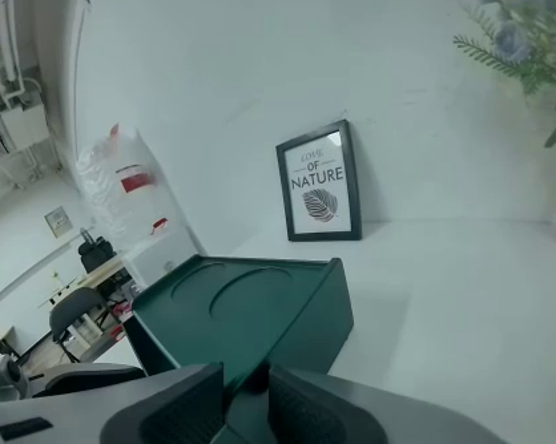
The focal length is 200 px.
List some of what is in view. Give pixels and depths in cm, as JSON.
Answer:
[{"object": "box", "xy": [244, 299], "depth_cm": 15.4}]

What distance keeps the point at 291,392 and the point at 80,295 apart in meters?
1.64

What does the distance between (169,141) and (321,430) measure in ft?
2.60

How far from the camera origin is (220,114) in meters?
0.48

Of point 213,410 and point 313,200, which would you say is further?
point 313,200

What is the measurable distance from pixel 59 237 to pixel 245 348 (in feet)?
16.56

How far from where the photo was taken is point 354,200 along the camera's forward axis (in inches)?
13.40

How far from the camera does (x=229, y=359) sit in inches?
4.19

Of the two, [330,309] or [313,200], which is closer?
[330,309]

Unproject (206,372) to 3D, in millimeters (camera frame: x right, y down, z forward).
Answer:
(-32, 70, 72)

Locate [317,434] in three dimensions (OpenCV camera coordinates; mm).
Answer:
(19, 79, 51)

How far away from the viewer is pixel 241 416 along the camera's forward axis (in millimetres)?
76

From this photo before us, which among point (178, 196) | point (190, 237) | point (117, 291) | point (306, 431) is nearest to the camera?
point (306, 431)

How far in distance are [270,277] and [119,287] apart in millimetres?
3501

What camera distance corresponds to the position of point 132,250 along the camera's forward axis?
2.312 feet

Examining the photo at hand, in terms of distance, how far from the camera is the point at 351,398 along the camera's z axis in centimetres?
5.8

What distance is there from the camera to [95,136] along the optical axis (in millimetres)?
1095

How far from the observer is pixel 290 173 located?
1.361ft
